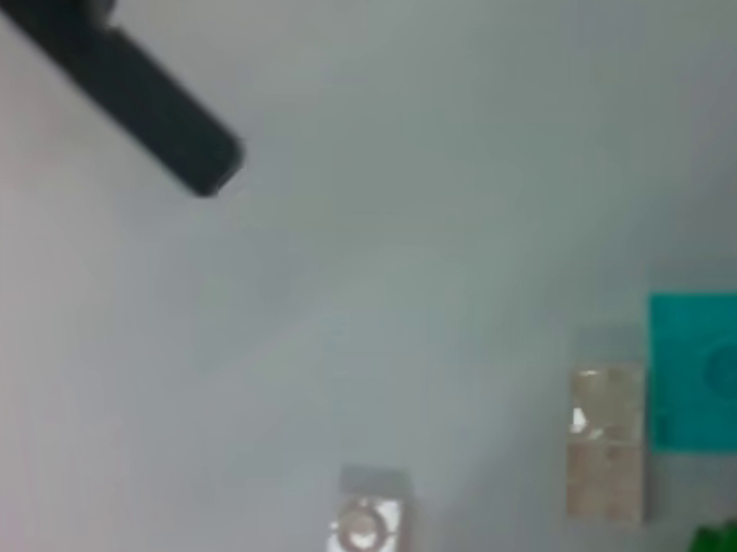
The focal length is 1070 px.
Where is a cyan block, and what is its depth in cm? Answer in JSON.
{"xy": [732, 354], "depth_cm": 20.6}
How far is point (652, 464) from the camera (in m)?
0.21
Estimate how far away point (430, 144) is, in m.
0.23
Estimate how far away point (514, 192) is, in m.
0.23
